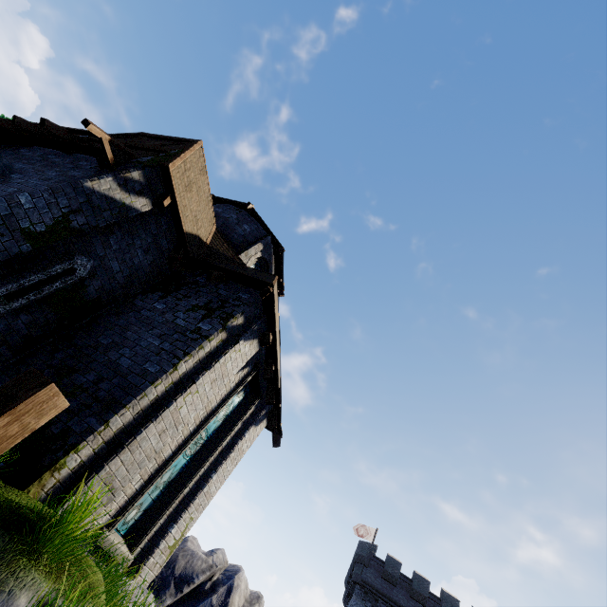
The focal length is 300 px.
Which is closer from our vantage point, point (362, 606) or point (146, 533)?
point (146, 533)

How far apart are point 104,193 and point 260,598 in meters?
13.4

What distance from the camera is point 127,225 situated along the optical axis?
7.57 meters

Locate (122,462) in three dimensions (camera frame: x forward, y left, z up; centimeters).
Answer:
(555, 331, -291)

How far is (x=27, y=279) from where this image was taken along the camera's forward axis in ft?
19.8

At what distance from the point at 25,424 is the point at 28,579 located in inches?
72.4

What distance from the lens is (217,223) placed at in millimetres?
13352

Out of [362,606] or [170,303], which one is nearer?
[170,303]

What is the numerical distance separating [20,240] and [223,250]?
6.53 metres

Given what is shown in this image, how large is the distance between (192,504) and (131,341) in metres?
4.84

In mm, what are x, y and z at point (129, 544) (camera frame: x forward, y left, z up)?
(6848, 3927, -5446)

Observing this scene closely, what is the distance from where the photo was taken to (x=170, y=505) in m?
7.54

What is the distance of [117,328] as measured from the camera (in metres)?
7.16

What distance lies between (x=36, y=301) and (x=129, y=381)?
2.75 meters

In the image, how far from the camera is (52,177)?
637 centimetres

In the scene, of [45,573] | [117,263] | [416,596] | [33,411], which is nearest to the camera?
[33,411]

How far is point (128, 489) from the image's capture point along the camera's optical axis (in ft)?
20.4

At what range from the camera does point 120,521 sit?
20.1 feet

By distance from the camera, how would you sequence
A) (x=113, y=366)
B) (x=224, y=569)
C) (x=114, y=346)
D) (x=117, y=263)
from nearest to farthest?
1. (x=113, y=366)
2. (x=114, y=346)
3. (x=117, y=263)
4. (x=224, y=569)

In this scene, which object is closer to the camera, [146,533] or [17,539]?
[17,539]

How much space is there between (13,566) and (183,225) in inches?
282

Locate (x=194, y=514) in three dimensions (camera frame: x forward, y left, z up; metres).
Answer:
(8.49, 3.04, -5.90)

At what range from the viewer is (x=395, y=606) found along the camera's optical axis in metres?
26.4
